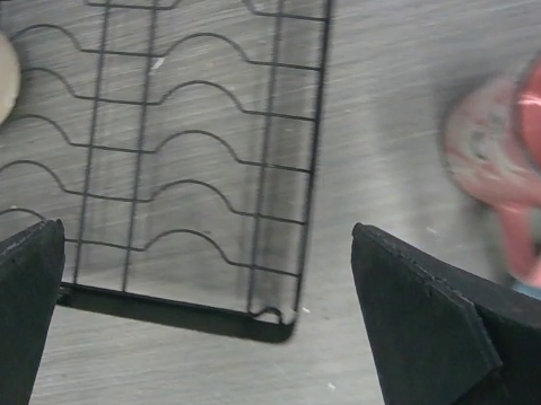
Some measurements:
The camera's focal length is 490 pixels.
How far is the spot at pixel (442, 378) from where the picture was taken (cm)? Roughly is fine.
About 10cm.
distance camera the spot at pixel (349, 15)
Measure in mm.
About 360mm.
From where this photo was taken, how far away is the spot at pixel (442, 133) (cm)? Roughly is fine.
About 36cm.
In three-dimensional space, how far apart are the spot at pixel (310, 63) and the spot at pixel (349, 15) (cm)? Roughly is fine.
About 5cm.
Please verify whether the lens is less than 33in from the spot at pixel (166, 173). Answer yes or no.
Yes.
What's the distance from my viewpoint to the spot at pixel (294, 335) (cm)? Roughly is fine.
About 36cm.
